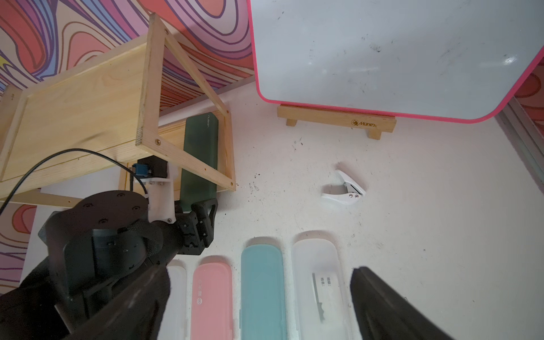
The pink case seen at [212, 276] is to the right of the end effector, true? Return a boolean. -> false
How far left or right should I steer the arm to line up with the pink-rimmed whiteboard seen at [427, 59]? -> 8.3 inches right
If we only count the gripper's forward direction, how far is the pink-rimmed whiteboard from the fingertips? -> 8.6 inches
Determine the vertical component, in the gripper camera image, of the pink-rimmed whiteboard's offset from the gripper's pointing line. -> 3.8 inches up
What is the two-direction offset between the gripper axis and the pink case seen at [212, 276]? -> 3.8 inches left, then 9.3 inches down
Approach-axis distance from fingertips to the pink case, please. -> 6.7 inches
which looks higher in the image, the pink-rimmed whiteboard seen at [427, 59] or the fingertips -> the pink-rimmed whiteboard seen at [427, 59]
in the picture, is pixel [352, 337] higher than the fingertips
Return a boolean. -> false
